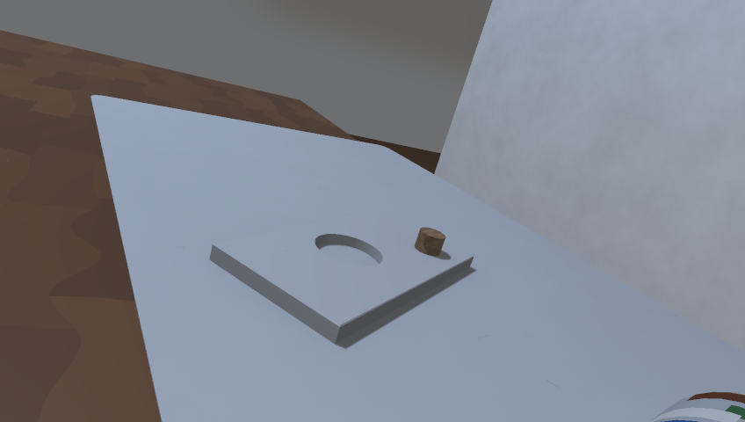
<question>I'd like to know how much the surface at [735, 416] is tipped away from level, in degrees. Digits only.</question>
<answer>18</answer>
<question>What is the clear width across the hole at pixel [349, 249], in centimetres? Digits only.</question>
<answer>4</answer>
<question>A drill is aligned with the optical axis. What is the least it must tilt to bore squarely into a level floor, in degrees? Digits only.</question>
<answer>73</answer>
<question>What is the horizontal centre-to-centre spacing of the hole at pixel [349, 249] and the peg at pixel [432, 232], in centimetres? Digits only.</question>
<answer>6</answer>
